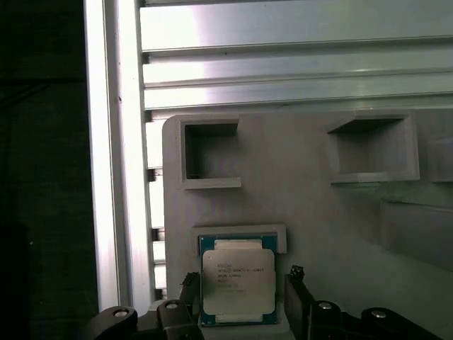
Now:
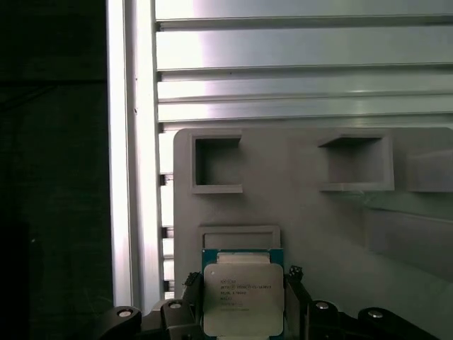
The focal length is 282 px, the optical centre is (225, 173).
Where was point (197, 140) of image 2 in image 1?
[187, 126]
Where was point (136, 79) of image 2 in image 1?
[119, 63]
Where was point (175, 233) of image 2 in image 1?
[167, 234]
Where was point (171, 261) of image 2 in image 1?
[163, 267]
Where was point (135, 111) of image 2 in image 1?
[119, 99]
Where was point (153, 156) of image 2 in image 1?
[140, 148]
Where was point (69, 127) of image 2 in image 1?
[64, 127]
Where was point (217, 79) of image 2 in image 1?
[210, 60]
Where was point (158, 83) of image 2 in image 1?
[144, 66]
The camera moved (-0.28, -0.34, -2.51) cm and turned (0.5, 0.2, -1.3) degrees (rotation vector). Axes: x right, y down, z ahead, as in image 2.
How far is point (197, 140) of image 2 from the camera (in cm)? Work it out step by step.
Same point in image 1: (187, 126)
Lens distortion: small
Without the rotation = (187, 126) rotated by (-0.5, -0.2, 1.3) degrees = (187, 128)
Shift in y = 128 - 140 = -12 px
Pixels from centre = 128 - 173 = -45 px
Depth = (focal length × move down - pixels from centre × move ahead) / shift = (282 × (-0.34) - (-45) × (-2.51)) / (-12) = (-95.88 - 112.95) / (-12) = -208.83 / (-12) = 17.4 cm
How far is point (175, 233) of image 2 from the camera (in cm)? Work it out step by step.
Same point in image 1: (167, 234)
Lens distortion: small
Without the rotation = (167, 234) rotated by (-0.5, -0.2, 1.3) degrees = (164, 235)
Shift in x = 164 - 175 = -11 px
Pixels from centre = 164 - 225 = -61 px
Depth = (focal length × move right - pixels from centre × move ahead) / shift = (282 × (-0.28) - (-61) × (-2.51)) / (-11) = (-78.96 - 153.11) / (-11) = -232.07 / (-11) = 21.1 cm
